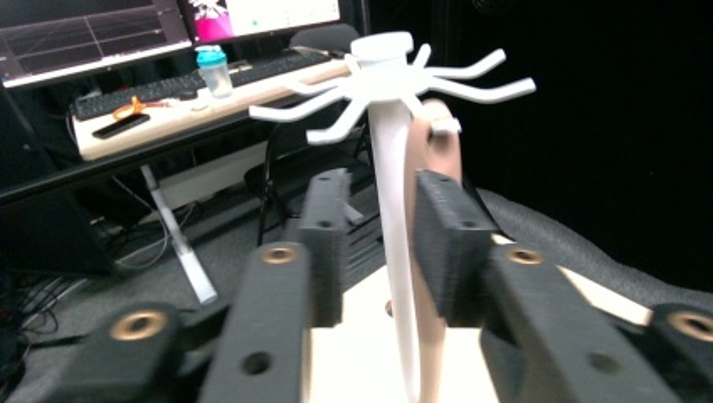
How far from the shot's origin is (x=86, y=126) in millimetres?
1135

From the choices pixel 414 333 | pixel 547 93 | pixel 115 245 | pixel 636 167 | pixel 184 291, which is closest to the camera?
pixel 414 333

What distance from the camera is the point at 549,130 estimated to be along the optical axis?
1.26 metres

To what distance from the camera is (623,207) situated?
1.17 m

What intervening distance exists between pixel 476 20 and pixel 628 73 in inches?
20.86

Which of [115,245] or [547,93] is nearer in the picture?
[547,93]

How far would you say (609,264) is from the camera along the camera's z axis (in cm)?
126.7

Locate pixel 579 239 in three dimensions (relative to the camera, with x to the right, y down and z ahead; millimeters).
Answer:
(848, 143, 1379)

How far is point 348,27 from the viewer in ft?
5.90

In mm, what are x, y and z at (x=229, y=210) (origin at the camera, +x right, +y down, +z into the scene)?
(-701, 50, 2020)

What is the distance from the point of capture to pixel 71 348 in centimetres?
134.1

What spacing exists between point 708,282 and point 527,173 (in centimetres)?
61.8

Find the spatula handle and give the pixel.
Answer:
(433, 151)

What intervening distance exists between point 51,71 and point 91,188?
2.394 ft

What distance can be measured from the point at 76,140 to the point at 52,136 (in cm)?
24.6

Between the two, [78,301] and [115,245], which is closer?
[78,301]

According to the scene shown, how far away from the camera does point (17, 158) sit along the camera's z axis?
1.12 m

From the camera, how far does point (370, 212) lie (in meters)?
1.86
